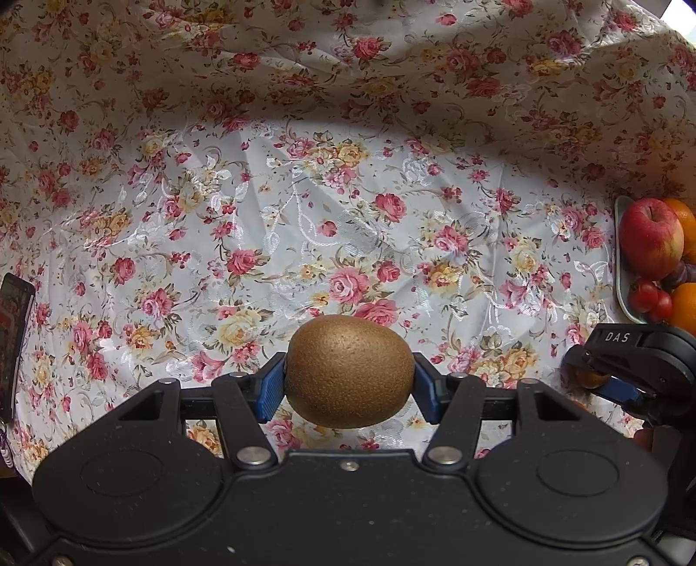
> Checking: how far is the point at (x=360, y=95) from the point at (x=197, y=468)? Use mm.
296 millimeters
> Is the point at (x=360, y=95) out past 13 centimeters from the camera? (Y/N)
Y
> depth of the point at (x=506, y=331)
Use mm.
215 millimeters
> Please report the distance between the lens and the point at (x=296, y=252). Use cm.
23.0 centimeters
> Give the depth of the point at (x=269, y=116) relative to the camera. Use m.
0.267 meters
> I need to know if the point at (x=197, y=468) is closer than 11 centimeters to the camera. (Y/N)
Y
